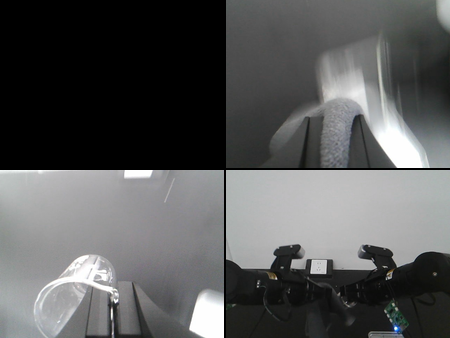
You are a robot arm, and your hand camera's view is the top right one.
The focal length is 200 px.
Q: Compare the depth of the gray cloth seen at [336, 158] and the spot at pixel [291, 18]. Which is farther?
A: The spot at pixel [291, 18].
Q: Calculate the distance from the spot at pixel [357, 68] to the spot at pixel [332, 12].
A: 21.7cm.
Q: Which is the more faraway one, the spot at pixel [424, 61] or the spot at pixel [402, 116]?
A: The spot at pixel [424, 61].
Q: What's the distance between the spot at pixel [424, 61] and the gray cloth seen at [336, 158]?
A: 67.6cm.
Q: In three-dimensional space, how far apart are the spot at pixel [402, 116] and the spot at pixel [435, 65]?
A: 28.4cm.
